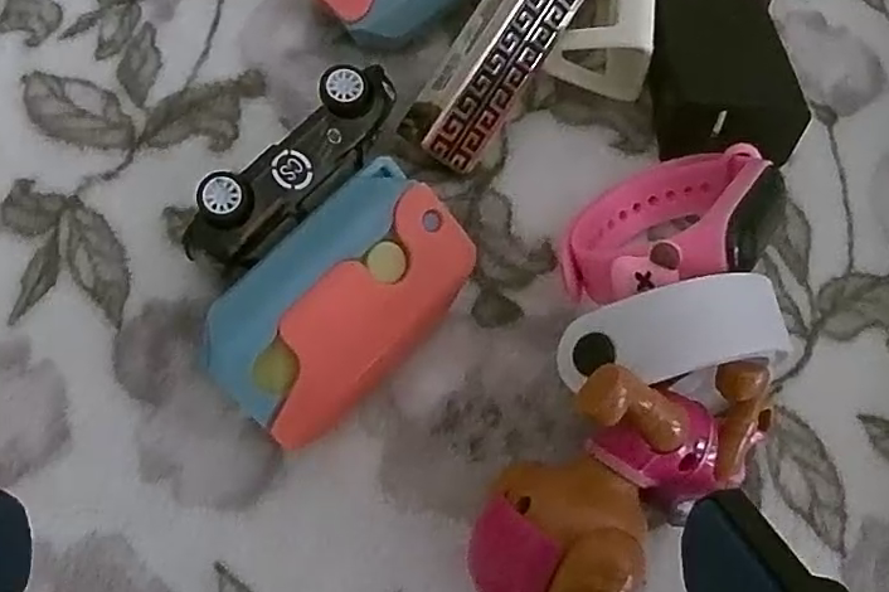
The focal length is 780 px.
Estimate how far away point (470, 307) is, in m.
0.207
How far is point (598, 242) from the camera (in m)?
0.201
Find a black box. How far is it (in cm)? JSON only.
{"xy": [722, 81], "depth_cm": 19.4}
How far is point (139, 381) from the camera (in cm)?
20.9
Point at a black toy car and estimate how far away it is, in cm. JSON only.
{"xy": [253, 207], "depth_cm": 19.5}
